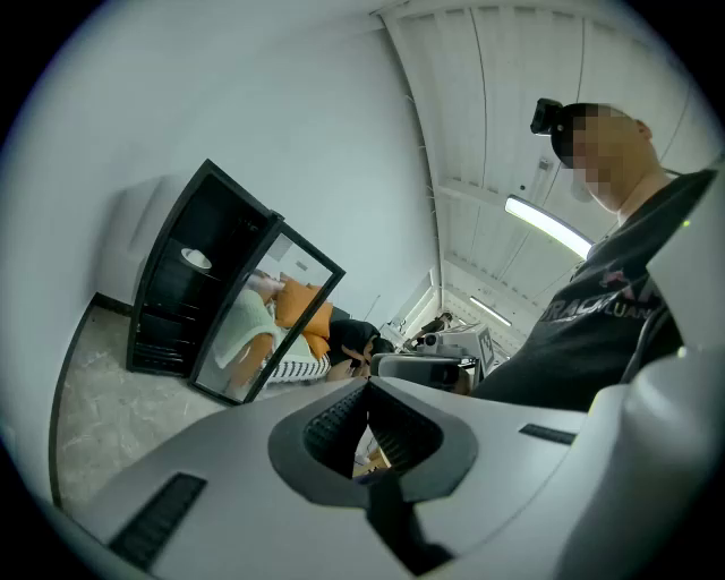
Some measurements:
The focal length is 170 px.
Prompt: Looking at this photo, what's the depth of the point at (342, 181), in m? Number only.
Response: 1.33

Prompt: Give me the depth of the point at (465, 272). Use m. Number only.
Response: 3.43

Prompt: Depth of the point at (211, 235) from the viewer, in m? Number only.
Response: 0.67

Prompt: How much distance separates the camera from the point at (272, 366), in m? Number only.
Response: 0.77

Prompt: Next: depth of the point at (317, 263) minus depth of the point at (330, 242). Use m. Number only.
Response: -0.86

